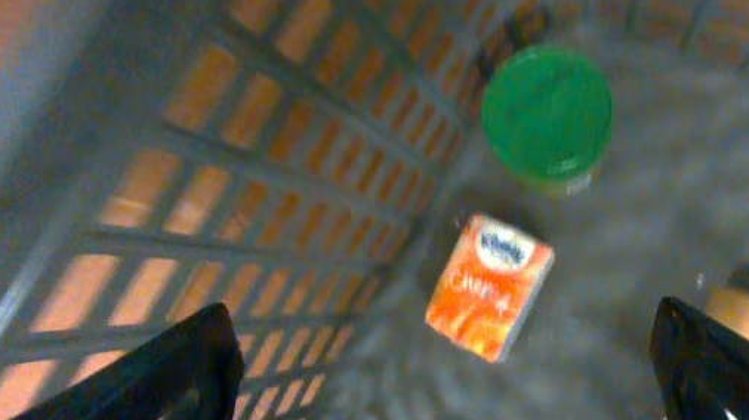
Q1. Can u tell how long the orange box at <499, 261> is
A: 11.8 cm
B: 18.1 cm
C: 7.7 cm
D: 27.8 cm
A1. C

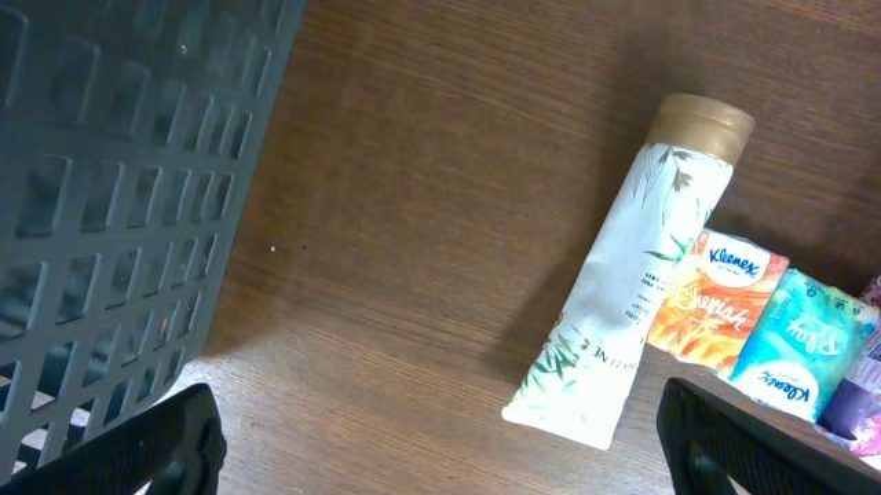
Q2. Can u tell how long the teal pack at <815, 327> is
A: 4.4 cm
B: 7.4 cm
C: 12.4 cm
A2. B

